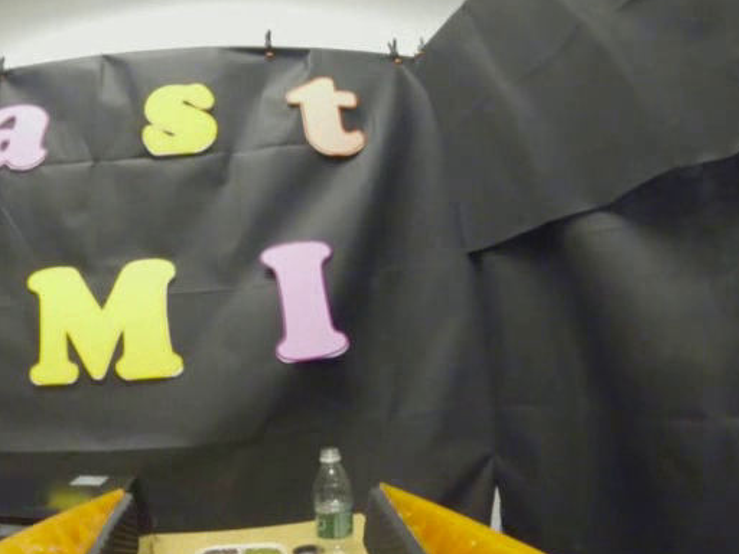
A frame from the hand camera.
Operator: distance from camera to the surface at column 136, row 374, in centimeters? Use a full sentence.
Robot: In camera coordinates, the surface at column 136, row 374 has a depth of 89.5 cm.
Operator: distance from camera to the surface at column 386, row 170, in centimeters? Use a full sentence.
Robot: In camera coordinates, the surface at column 386, row 170 has a depth of 120.3 cm.
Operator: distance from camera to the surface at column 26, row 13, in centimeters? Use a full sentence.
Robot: In camera coordinates, the surface at column 26, row 13 has a depth of 110.5 cm.
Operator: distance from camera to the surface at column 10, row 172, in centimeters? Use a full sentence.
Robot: In camera coordinates, the surface at column 10, row 172 has a depth of 90.0 cm.
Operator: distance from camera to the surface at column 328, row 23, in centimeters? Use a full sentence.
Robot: In camera coordinates, the surface at column 328, row 23 has a depth of 142.4 cm.
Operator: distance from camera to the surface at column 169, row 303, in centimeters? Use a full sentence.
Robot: In camera coordinates, the surface at column 169, row 303 has a depth of 96.9 cm.
